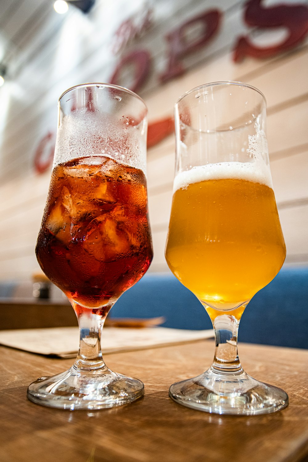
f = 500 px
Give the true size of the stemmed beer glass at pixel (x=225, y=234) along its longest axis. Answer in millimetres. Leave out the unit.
194

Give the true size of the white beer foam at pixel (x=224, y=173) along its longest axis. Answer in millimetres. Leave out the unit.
57

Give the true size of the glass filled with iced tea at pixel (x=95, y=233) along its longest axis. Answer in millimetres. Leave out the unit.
187

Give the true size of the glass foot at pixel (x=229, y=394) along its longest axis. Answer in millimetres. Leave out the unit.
62

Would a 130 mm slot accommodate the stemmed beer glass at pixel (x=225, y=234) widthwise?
yes

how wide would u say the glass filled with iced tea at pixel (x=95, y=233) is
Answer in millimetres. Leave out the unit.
63

